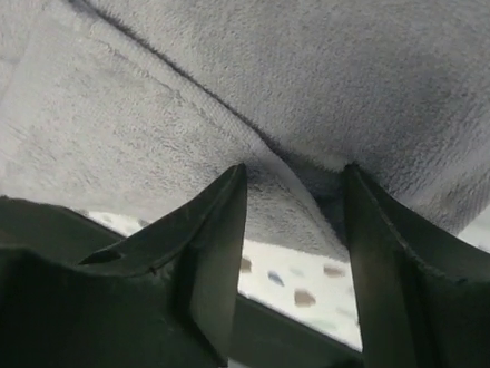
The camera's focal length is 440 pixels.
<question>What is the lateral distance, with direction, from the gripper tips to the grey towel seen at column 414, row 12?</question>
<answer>2.9 centimetres right</answer>
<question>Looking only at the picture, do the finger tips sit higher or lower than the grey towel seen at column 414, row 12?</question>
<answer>lower</answer>
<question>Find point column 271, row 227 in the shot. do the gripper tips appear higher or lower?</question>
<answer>higher</answer>
